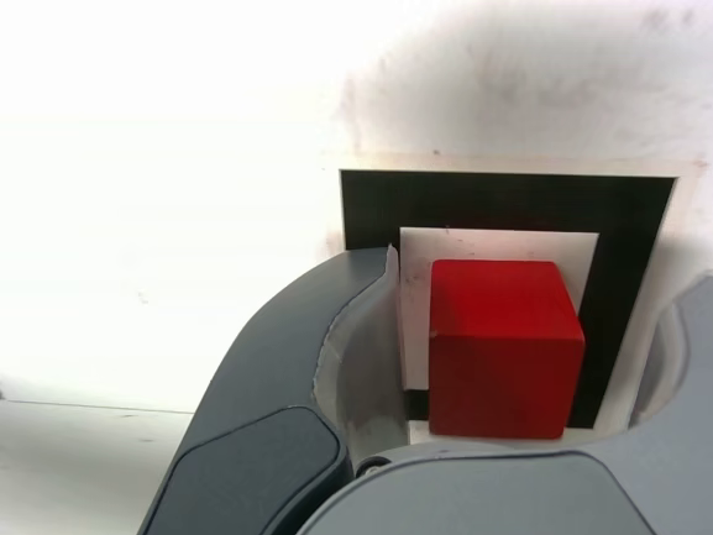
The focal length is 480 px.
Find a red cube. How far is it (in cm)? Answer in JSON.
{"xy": [507, 340], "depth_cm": 12.6}
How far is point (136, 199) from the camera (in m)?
0.154
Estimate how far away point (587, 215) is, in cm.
14.5
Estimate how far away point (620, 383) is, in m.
0.180
